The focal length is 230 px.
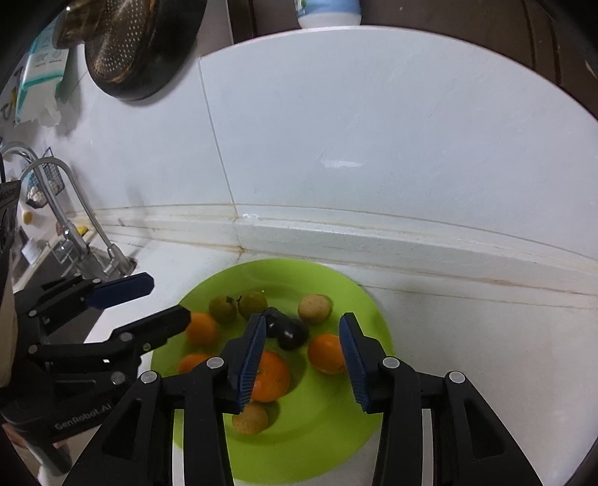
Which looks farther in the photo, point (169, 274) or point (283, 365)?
point (169, 274)

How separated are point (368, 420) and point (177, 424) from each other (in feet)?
0.488

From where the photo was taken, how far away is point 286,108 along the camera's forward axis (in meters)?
0.174

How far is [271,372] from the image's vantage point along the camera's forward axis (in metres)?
0.146

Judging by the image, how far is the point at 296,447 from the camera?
121 millimetres

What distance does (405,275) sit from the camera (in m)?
0.240

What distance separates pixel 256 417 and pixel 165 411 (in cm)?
9.4

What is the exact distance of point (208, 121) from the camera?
0.198 m

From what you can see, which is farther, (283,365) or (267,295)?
(267,295)

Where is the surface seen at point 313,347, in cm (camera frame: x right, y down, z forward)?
(0.9, 6.9, 16.5)

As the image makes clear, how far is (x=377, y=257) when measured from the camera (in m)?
0.244

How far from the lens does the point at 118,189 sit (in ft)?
1.043

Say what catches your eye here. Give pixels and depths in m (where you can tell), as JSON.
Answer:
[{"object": "lime-green plate", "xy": [336, 440], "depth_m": 0.119}, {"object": "perforated pan", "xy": [138, 40]}, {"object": "curved faucet", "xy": [80, 195]}]

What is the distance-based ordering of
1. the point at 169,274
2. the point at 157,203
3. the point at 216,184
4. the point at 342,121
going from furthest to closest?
1. the point at 157,203
2. the point at 169,274
3. the point at 216,184
4. the point at 342,121

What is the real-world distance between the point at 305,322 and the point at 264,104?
20.1 centimetres

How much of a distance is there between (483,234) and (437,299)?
0.089m

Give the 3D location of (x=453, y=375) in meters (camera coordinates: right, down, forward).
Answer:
(0.056, 0.044, 0.063)

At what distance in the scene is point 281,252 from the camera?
0.282 m
